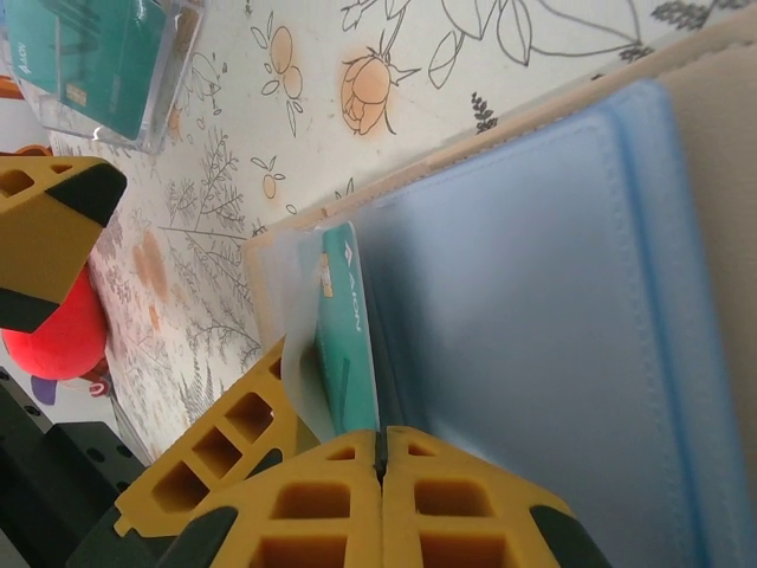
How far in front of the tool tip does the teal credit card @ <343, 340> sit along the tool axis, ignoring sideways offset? approximately 17 mm
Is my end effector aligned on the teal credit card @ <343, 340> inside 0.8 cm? nope
